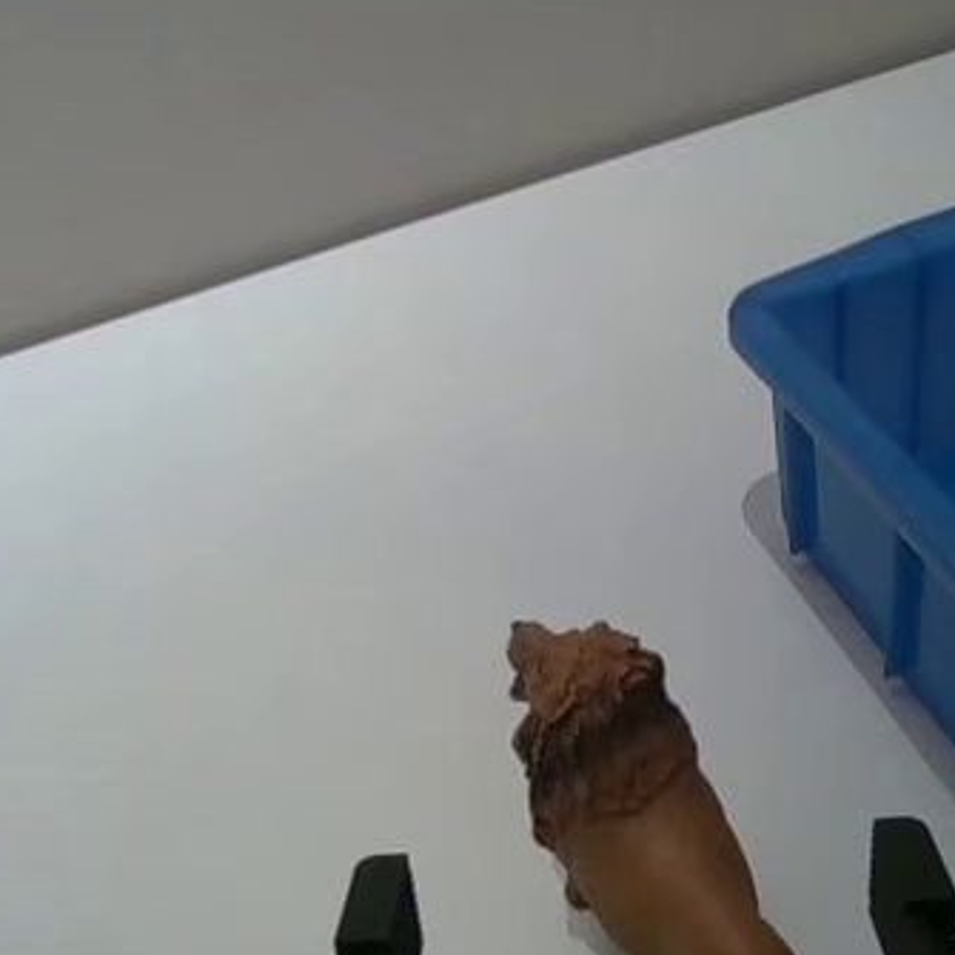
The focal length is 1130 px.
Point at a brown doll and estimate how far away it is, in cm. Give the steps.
Pixel: (622, 799)
Endpoints: (582, 908), (733, 840)
Size in the image = sqrt((733 - 582)**2 + (908 - 840)**2) = 166 px
Real size ~ 2.8 cm
Depth = focal length * real size / size in the image = 1130 * 2.8 / 166 = 19.1 cm
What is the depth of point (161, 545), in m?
0.334
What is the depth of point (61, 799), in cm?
27.3
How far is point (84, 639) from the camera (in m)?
0.310
